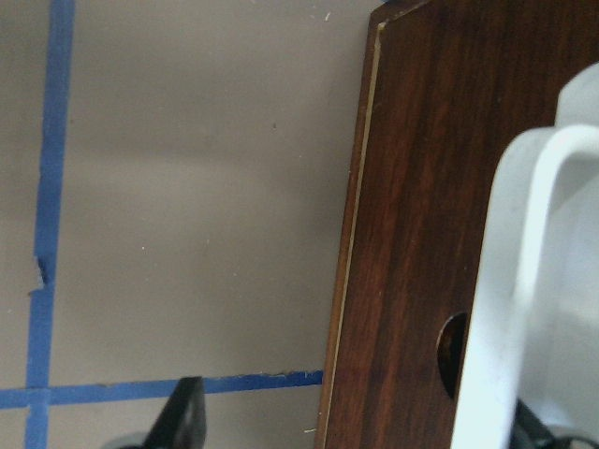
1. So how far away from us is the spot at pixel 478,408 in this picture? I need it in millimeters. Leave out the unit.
136
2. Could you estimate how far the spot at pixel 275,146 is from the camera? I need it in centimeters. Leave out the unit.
24.9
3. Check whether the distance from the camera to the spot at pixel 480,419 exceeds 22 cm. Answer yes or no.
No.
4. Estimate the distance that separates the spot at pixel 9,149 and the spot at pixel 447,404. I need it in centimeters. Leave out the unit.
22.4
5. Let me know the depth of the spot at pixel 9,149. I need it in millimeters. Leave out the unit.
196
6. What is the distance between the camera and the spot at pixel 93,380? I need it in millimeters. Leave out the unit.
223
